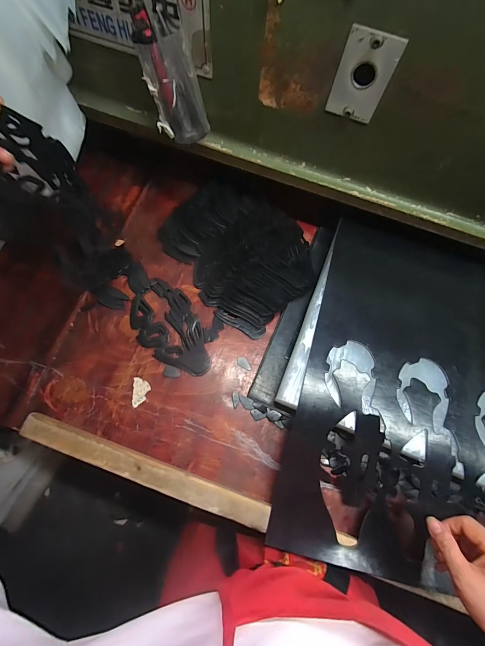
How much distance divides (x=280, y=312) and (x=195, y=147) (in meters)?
0.314

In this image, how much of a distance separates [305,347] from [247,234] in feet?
0.761

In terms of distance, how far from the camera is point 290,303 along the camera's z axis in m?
0.528

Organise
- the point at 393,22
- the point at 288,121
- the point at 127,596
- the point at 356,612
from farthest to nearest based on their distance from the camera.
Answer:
the point at 127,596 → the point at 288,121 → the point at 393,22 → the point at 356,612

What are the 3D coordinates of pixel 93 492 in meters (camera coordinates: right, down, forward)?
(-0.596, 0.679, 1.194)

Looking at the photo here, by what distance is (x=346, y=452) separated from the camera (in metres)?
0.439

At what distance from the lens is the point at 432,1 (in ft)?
0.912

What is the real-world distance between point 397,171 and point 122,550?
1479 millimetres

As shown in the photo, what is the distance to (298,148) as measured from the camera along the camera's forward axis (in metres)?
0.458

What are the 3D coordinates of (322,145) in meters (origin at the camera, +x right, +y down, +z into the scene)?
(0.119, -0.264, 0.443)

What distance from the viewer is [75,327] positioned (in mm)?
500

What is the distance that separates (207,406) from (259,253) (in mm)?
272

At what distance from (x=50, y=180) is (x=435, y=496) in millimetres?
618

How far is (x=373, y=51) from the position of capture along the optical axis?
12.69 inches

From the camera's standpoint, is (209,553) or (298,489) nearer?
(298,489)

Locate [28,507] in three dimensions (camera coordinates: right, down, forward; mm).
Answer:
(-798, 688, 1111)

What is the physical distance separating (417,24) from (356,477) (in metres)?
0.535

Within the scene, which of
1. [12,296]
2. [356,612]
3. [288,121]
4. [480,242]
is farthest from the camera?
[12,296]

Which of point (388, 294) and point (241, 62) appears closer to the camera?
point (241, 62)

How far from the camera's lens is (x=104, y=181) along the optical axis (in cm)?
61.4

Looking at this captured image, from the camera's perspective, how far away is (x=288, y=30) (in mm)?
334

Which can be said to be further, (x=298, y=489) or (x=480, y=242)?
(x=480, y=242)

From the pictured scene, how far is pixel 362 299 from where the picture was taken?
495mm
